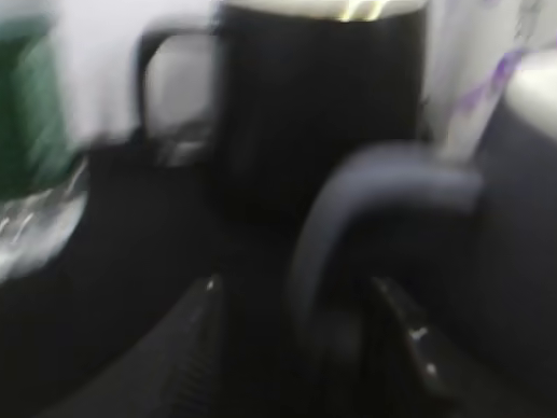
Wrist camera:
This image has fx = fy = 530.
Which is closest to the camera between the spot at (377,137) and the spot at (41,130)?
Comparing the spot at (377,137) and the spot at (41,130), the smaller distance from the camera belongs to the spot at (41,130).

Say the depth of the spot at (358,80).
From where the picture was taken, the spot at (358,80) is about 6.9 inches away.

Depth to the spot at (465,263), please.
The camera is separated from the spot at (465,263) by 4.3 inches.

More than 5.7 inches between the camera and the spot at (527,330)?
No.

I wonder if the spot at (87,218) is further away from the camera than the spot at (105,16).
No.

